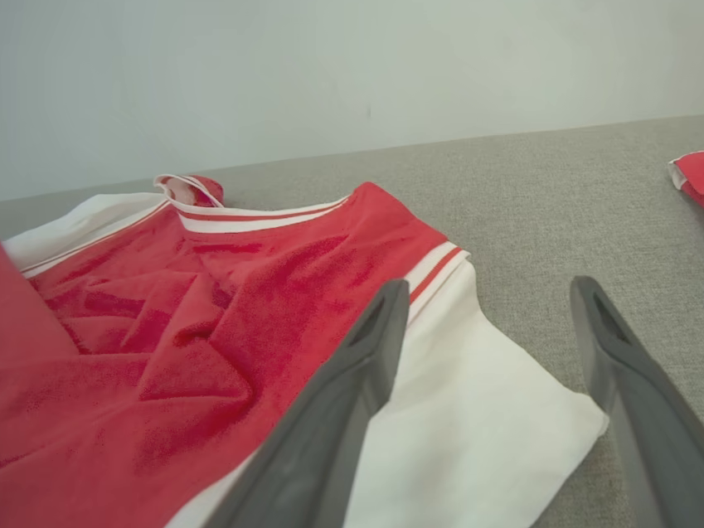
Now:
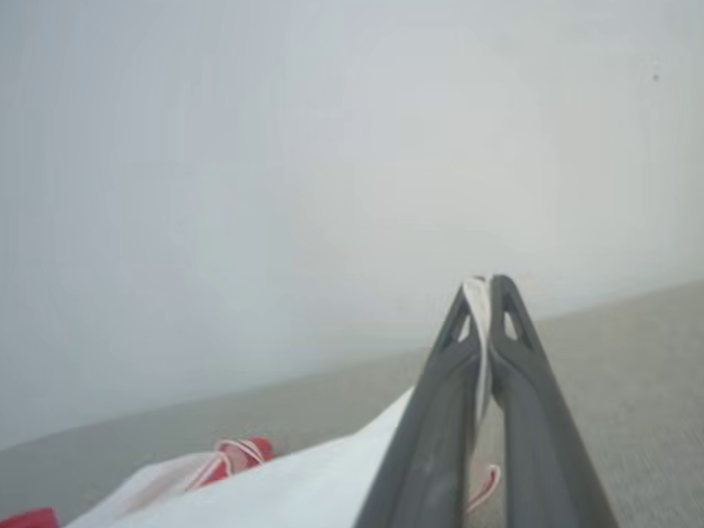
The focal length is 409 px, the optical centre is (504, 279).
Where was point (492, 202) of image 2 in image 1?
[476, 13]
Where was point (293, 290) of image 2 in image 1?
[253, 89]
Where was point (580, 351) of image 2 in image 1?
[546, 147]
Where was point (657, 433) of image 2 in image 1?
[606, 201]
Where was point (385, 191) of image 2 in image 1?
out of view
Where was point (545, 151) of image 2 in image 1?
out of view
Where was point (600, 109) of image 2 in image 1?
out of view
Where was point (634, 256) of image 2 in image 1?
[616, 102]
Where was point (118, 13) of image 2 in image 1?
out of view
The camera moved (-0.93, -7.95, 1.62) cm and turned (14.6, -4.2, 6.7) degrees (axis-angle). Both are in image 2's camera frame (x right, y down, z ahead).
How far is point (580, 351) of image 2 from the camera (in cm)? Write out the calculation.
Same point in image 1: (546, 147)
Lens distortion: small
With the camera's turn undone = (546, 147) rotated by (-14.6, 4.2, -6.7) degrees = (565, 249)
Parallax in y = 249 - 351 = -102 px
Pixels from centre = 249 - 279 = -30 px
Depth = (focal length · move down - pixels from centre · move ahead) / parallax = (409 · (-7.95) - (-30) · 1.62) / (-102) = (-3251.55 - (-48.6)) / (-102) = -3202.95 / (-102) = 31.4 cm
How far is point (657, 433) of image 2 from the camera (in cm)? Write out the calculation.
Same point in image 1: (606, 201)
Lens distortion: small
With the camera's turn undone = (606, 201) rotated by (-14.6, 4.2, -6.7) degrees = (632, 292)
Parallax in y = 292 - 433 = -141 px
Pixels from centre = 292 - 279 = 13 px
Depth = (focal length · move down - pixels from centre · move ahead) / parallax = (409 · (-7.95) - 13 · 1.62) / (-141) = (-3251.55 - 21.06) / (-141) = -3272.61 / (-141) = 23.2 cm
